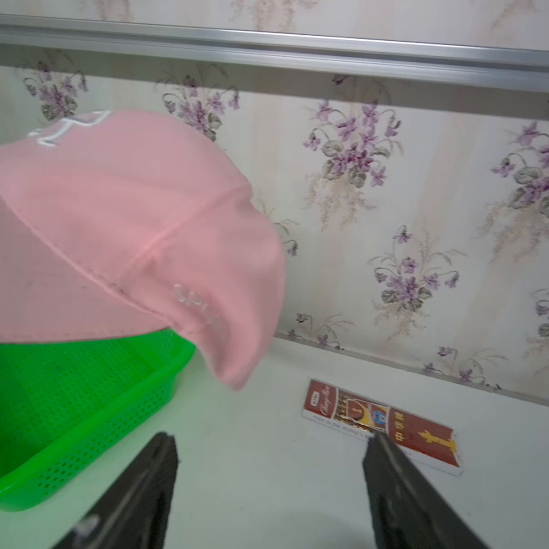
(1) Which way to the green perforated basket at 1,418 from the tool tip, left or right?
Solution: Left.
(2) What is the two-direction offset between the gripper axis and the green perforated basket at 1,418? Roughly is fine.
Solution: Left: 32 cm, down: 23 cm.
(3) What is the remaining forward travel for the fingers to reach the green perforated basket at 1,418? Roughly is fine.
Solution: 19 cm.
